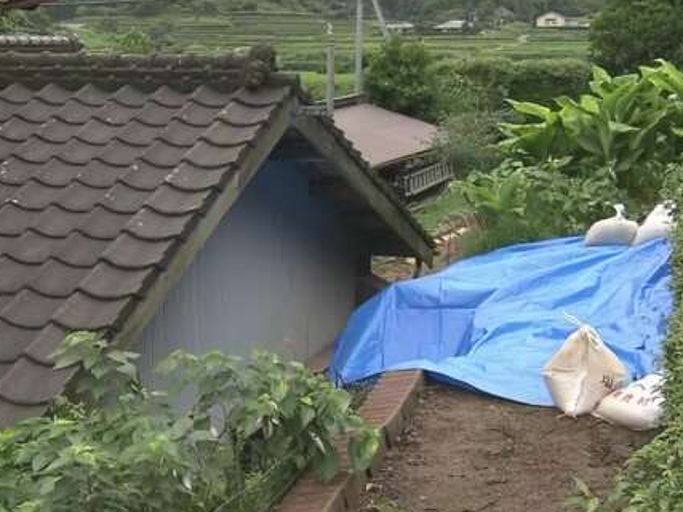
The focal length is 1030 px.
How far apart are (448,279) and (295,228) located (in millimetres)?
1792

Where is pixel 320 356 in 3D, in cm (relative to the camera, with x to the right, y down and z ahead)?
(-15, 70, 722)

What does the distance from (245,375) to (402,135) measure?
87.7ft

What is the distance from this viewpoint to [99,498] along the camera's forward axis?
8.48 ft

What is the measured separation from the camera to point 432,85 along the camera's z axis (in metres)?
34.3

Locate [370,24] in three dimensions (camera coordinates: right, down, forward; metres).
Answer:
(1.55, -12.51, 55.77)

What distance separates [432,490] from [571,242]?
488cm

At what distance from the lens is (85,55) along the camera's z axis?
522 cm

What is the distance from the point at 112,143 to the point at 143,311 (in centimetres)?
125

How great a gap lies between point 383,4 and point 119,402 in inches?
2169

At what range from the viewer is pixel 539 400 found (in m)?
5.56

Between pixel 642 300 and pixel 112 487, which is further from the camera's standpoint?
pixel 642 300

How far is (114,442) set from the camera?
274cm

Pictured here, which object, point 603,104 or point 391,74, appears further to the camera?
point 391,74

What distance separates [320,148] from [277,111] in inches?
33.3

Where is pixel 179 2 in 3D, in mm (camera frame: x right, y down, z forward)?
(-7428, -11664, 47031)

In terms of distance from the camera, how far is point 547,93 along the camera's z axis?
37114 millimetres

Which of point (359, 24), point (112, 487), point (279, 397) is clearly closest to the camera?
point (112, 487)

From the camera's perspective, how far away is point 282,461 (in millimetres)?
3631

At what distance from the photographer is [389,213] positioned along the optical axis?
6901mm

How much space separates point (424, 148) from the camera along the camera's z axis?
2792cm

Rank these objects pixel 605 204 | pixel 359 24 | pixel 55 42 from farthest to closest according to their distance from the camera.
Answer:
1. pixel 359 24
2. pixel 605 204
3. pixel 55 42

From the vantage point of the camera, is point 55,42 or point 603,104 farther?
point 603,104
